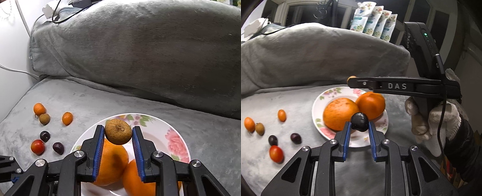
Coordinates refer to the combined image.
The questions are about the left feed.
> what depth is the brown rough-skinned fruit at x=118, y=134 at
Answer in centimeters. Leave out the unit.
11.3
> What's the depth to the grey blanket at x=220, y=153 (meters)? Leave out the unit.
0.149
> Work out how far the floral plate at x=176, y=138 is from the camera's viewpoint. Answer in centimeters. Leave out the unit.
16.8
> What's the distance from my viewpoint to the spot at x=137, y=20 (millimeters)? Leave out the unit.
166
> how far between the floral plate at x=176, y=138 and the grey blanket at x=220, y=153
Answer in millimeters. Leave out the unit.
92
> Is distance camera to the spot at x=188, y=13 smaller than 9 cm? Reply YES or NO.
NO
